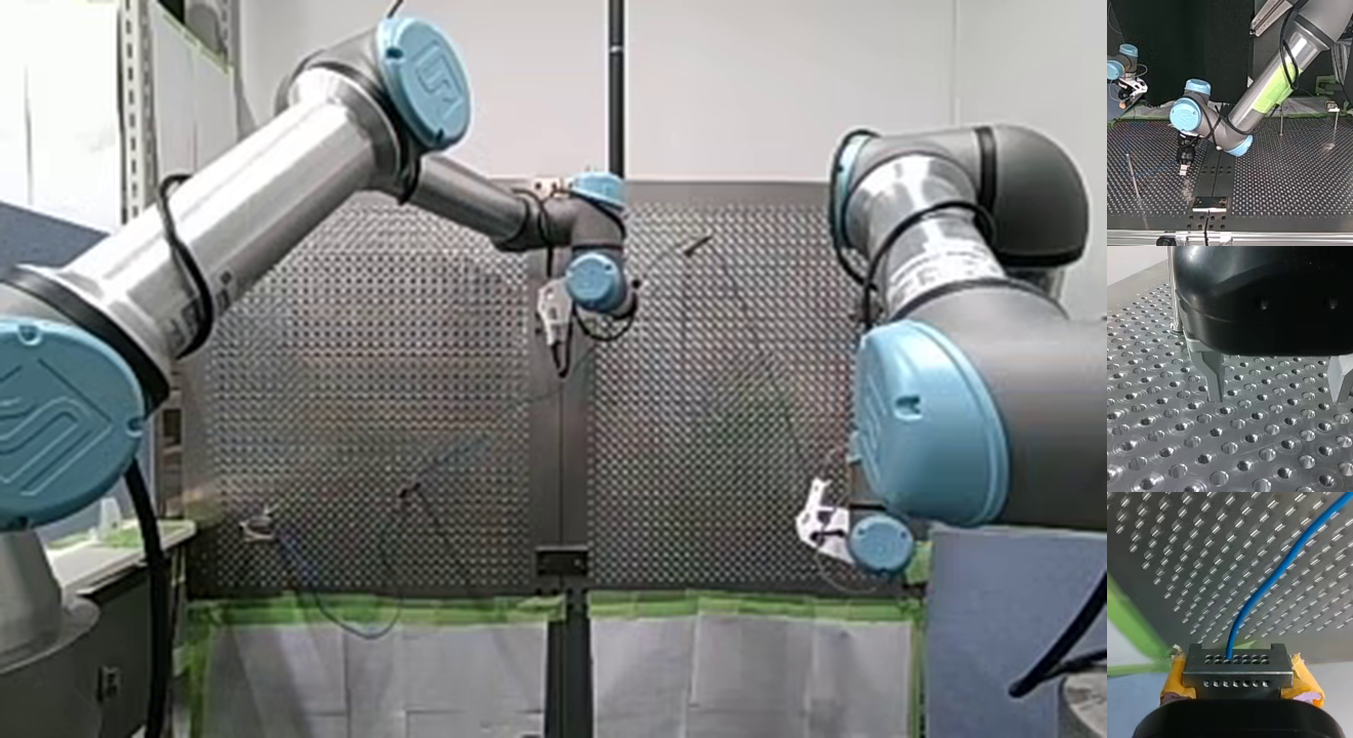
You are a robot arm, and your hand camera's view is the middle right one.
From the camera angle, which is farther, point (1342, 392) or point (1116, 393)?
point (1116, 393)

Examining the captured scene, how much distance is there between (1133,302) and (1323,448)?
10.66 inches

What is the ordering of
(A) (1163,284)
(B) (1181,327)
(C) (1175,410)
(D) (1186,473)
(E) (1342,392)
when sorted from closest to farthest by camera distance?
1. (D) (1186,473)
2. (E) (1342,392)
3. (C) (1175,410)
4. (B) (1181,327)
5. (A) (1163,284)

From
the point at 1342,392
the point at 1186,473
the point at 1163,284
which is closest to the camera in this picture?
the point at 1186,473

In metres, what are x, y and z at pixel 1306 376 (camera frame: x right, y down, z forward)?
(0.056, 0.006, 0.226)

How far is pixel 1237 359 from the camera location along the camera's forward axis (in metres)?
0.246

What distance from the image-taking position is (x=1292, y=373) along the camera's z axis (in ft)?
0.753

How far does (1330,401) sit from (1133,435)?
12.2 cm

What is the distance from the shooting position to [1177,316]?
0.284 m

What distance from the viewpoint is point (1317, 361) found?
24.7cm

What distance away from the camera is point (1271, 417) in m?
0.184

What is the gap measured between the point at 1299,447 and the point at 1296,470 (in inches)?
0.66

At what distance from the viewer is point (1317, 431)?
17.4cm

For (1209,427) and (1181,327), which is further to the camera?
(1181,327)

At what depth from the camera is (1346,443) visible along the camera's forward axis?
0.545 ft

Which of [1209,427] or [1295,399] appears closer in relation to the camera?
[1209,427]

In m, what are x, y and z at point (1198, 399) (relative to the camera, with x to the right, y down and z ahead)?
(-0.020, 0.019, 0.199)

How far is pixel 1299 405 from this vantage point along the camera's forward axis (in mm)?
196

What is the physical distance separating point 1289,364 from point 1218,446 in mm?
105

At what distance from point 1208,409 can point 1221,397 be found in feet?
0.046

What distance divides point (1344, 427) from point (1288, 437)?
0.115ft

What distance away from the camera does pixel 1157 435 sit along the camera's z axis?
171 mm

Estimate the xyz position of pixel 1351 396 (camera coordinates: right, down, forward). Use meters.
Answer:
(0.084, 0.019, 0.209)
